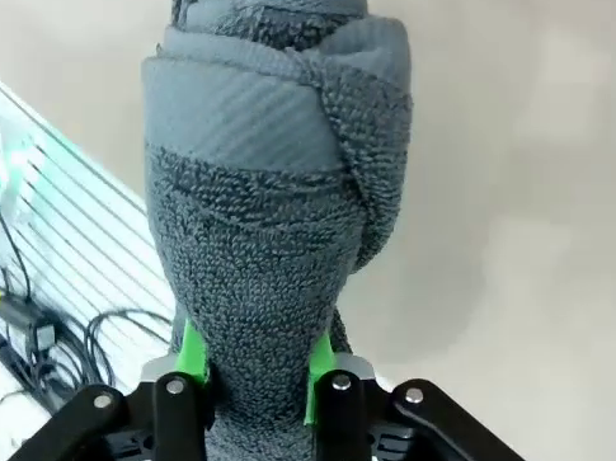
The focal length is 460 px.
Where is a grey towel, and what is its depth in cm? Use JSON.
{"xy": [278, 102], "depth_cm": 9.1}
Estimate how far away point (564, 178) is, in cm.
20.2
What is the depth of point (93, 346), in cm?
61.3
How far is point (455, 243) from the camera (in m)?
0.238
